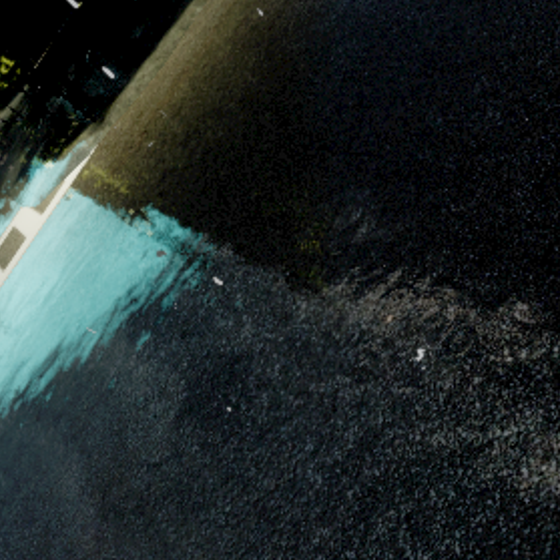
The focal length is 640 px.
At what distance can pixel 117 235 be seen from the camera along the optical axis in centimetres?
860

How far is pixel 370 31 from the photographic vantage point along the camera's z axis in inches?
265

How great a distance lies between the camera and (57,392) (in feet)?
23.2

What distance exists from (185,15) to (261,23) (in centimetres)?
366

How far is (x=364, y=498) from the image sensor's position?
3507 mm

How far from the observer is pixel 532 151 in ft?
14.1

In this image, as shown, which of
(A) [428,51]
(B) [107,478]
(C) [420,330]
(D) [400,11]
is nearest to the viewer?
(C) [420,330]

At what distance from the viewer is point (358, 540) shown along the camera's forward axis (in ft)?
11.0

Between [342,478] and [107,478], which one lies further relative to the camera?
[107,478]

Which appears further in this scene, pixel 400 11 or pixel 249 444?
pixel 400 11

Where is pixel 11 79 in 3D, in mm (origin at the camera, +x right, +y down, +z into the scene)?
(-5736, -4260, 13386)

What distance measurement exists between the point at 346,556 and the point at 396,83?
395 cm

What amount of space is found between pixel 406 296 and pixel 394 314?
13 centimetres

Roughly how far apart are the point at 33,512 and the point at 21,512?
0.28 metres

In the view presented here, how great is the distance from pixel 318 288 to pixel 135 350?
91.3 inches

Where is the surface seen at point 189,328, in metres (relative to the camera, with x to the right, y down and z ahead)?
(-0.84, 0.45, 5.83)

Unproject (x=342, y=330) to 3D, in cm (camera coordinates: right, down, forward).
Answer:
(38, 35, 444)

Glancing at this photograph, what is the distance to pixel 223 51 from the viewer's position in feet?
31.8

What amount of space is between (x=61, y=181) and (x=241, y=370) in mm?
9302

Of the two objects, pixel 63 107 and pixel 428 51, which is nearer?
pixel 428 51

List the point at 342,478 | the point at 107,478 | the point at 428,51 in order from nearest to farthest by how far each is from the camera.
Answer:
the point at 342,478, the point at 107,478, the point at 428,51

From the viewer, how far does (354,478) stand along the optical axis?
11.9 feet

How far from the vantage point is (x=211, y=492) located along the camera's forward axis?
4.31m
